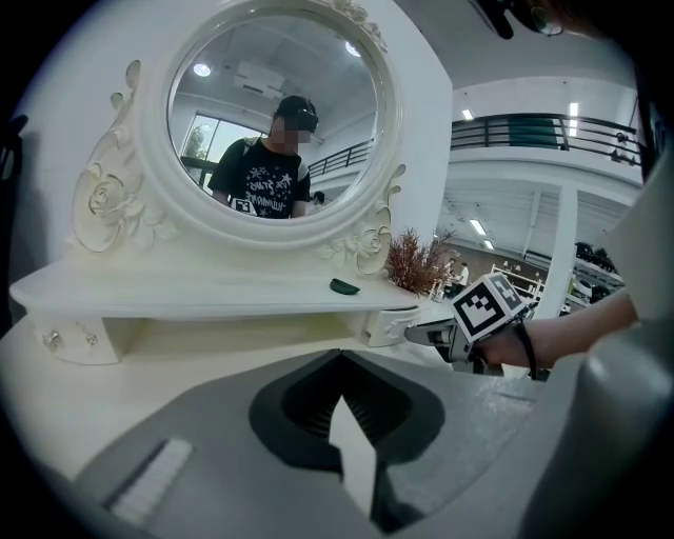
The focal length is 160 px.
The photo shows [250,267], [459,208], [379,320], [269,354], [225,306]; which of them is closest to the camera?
[225,306]

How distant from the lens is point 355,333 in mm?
311

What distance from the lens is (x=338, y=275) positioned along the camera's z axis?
1.164 feet

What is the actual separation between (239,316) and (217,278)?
93 millimetres

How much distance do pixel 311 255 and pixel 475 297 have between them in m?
0.279

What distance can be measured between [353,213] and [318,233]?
0.088 m

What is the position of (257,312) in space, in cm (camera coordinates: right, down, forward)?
(-9.1, 4.8, 16.3)

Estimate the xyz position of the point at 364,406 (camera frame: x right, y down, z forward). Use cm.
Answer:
(1.5, 8.0, 7.5)

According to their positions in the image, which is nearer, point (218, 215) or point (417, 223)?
point (218, 215)

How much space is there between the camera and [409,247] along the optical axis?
1.299 ft

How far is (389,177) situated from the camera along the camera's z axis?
338 mm

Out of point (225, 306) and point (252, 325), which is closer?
point (225, 306)

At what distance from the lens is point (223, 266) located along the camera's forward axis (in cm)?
21.7

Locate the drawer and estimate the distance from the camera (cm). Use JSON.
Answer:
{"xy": [392, 324], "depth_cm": 29.2}

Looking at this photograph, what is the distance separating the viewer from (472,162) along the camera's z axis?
1.595m

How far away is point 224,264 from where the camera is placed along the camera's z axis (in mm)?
217

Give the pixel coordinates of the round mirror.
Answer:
(279, 115)

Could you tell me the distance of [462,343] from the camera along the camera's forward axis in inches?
6.92

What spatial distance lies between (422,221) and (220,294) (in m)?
0.607
